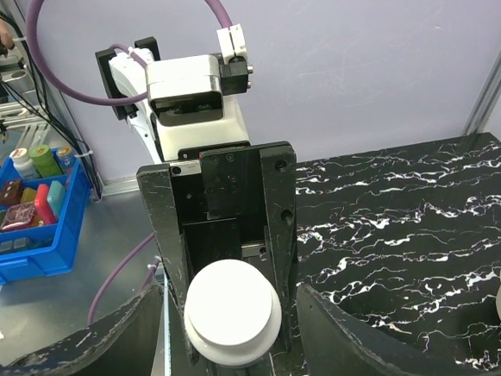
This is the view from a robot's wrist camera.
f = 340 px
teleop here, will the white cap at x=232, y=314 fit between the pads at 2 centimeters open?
No.

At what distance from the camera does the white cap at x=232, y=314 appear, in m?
Approx. 0.149 meters.

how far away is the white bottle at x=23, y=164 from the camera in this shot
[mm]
Approx. 699 millimeters.

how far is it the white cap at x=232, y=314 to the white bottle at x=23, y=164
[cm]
Approx. 71.4 centimeters.

